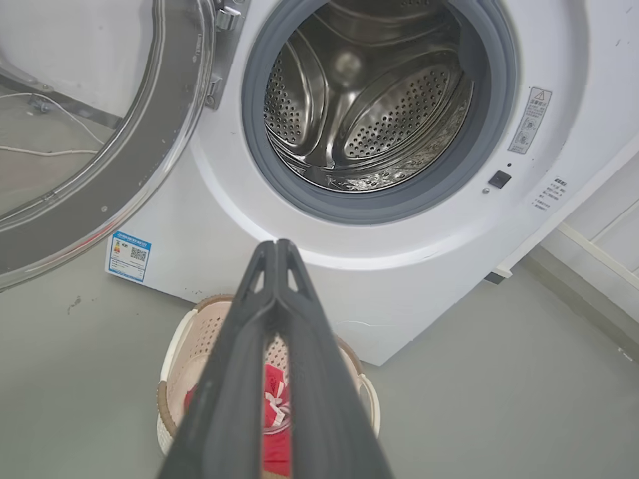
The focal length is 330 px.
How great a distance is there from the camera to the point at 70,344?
1.602ft

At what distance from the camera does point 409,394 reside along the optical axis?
754 mm

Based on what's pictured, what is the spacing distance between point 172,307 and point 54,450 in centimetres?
28.2

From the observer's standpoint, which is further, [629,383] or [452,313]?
[629,383]

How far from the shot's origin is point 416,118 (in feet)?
2.674

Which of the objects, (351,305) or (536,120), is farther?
(351,305)

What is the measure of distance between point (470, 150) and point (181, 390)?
546 mm

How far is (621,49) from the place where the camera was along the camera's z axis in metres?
0.366

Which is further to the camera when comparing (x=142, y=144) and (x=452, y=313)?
(x=452, y=313)

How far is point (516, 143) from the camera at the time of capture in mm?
450

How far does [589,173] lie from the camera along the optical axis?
0.453m

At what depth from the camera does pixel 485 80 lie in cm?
41.0

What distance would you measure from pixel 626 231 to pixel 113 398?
2135 mm

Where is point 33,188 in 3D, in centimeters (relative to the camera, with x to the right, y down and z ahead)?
(-24.2, -4.3, 24.7)

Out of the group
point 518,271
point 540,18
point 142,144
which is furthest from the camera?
point 518,271

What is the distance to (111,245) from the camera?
0.537m

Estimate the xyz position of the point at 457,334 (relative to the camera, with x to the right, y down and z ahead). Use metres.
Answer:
(0.399, 0.277, 1.006)

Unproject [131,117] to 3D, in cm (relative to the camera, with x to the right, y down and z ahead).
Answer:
(-17.1, -11.1, 27.7)

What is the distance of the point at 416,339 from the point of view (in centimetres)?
90.1

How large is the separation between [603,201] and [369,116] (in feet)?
5.037

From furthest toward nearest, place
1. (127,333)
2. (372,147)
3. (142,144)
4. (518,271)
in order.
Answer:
(518,271) → (372,147) → (127,333) → (142,144)

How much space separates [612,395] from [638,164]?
1.079m

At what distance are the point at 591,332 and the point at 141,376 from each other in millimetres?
1693
